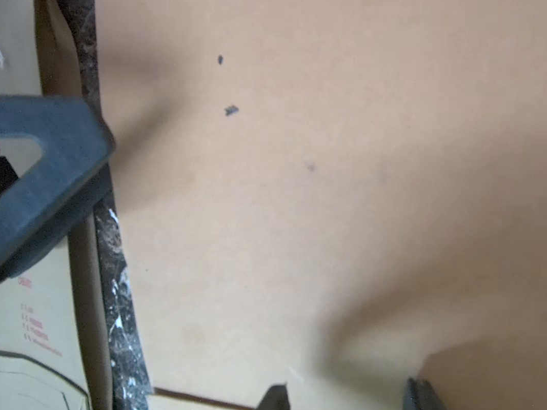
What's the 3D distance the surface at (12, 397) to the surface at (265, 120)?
9.6 in

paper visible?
yes

